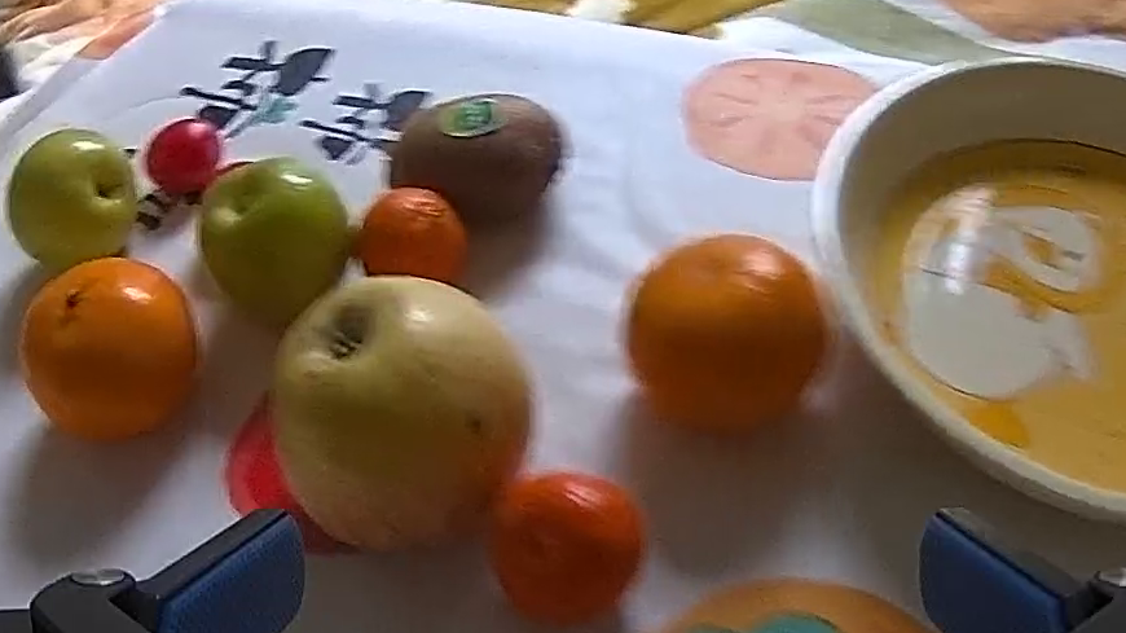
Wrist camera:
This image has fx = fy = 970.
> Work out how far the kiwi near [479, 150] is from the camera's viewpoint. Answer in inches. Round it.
13 inches
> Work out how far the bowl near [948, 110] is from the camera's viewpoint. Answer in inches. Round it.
13 inches
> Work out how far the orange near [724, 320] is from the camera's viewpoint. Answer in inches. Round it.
10 inches
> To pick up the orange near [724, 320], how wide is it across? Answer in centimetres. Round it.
5 centimetres
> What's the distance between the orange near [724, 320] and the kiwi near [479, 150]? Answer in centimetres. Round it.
11 centimetres
